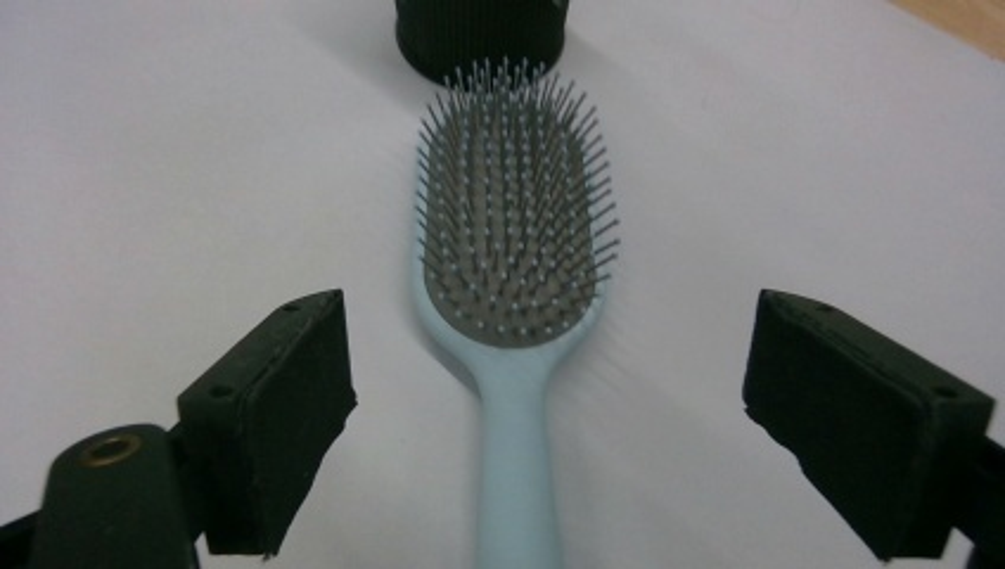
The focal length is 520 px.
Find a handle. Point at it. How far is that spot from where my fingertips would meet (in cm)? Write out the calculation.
Where the fingertips would meet: pixel (542, 314), depth ≈ 11.2 cm
Handle: pixel (517, 520), depth ≈ 15.5 cm
Ahead = object depth - fingertip depth = 15.5 - 11.2 = 4.3 cm
Right of the fingertips ≈ -0.4 cm
Down from the fingertips ≈ 6.5 cm
Total distance = √(ahead² + right² + down²) = √(4.3² + (-0.4)² + 6.5²) = 7.8 cm
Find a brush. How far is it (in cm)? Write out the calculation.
Position in the image: (515, 219)
Opposite edges: (418, 310), (593, 320)
Apparent size = √((593 - 418)² + (320 - 310)²) = 175 px
Real size ≈ 6.1 cm
Depth = focal length · real size / apparent size = 520 · 6.1 / 175 = 18.1 cm
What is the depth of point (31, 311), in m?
0.185
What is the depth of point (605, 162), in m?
0.228
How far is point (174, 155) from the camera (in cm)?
21.5
